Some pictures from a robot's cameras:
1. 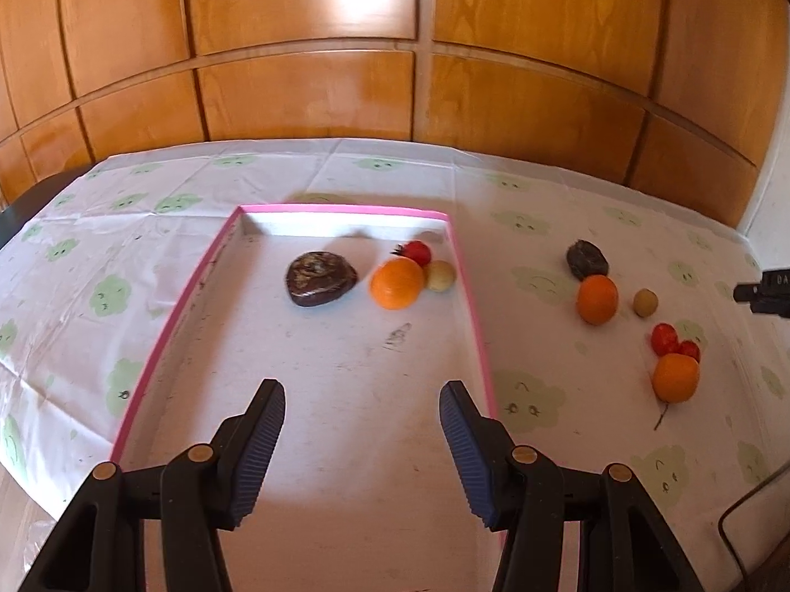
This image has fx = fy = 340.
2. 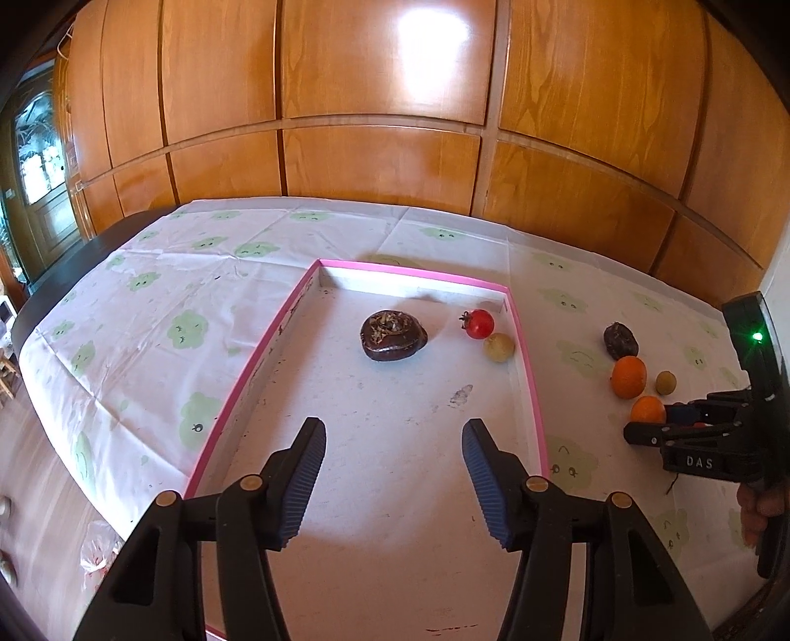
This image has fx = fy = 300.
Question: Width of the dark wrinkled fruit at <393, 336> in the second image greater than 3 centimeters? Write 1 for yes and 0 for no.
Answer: 1

